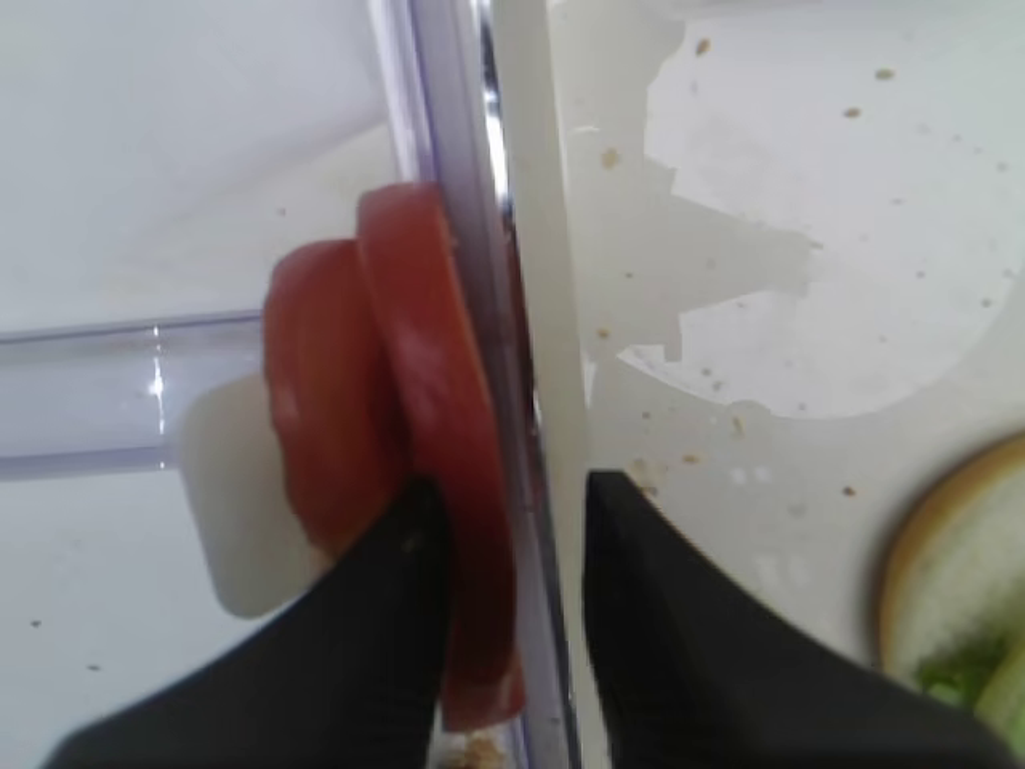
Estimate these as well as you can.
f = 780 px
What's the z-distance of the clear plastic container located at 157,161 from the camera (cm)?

16 centimetres

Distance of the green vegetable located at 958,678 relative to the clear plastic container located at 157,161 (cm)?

19 centimetres

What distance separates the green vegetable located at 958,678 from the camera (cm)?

16 centimetres

